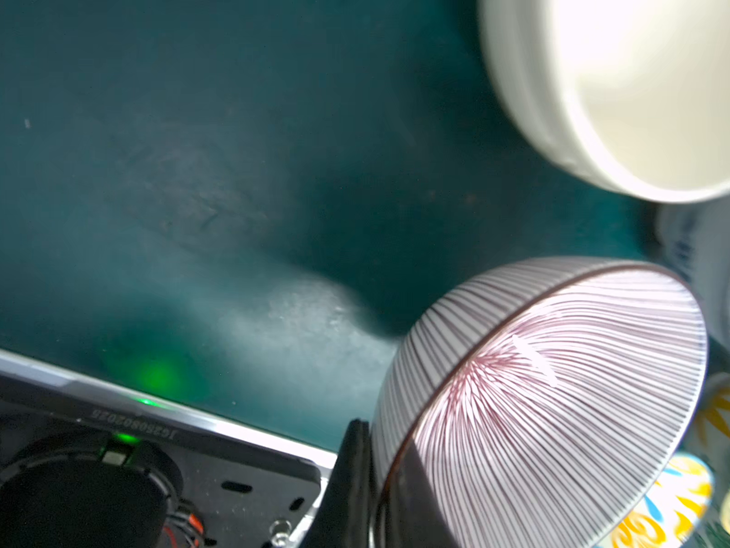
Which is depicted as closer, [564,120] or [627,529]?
[564,120]

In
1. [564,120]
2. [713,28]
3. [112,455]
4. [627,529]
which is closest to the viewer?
[564,120]

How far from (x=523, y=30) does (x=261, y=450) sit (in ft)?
0.620

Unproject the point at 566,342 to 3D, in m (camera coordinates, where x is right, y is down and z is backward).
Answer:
(0.074, 0.023, -0.109)

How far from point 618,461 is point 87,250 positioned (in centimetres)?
21.1

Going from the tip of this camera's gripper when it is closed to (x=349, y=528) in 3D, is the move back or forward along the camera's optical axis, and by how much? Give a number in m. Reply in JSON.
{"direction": "back", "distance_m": 0.037}

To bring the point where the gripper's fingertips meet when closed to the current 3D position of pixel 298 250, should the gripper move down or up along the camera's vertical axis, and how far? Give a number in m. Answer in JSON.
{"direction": "up", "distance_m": 0.058}

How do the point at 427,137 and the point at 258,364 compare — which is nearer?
the point at 427,137

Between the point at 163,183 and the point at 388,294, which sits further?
the point at 388,294

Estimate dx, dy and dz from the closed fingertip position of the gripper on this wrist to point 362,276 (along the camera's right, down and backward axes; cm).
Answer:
(-0.6, -4.7, -4.3)

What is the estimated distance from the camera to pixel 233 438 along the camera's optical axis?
6.24 inches

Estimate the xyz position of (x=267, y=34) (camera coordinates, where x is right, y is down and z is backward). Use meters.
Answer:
(-0.032, -0.074, -0.101)

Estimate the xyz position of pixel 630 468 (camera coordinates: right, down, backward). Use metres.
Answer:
(0.100, 0.068, -0.111)

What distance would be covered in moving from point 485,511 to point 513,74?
136 mm

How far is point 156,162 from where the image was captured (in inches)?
4.34

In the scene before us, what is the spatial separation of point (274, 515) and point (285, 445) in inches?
1.33

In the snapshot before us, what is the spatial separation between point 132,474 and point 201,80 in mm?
161

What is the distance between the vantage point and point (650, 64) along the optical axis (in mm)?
105

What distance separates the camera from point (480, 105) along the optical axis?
119 mm

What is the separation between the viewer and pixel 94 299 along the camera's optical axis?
0.125 m

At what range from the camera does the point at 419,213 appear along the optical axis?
0.132 meters

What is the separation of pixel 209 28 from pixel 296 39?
27 mm

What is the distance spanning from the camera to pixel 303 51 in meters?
0.104

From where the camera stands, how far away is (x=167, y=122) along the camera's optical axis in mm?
106

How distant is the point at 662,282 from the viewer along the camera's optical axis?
0.276 ft

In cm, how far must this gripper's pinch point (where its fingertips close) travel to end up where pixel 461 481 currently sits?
4.4

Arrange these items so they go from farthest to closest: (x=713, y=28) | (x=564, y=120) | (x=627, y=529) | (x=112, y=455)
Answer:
(x=627, y=529)
(x=112, y=455)
(x=713, y=28)
(x=564, y=120)
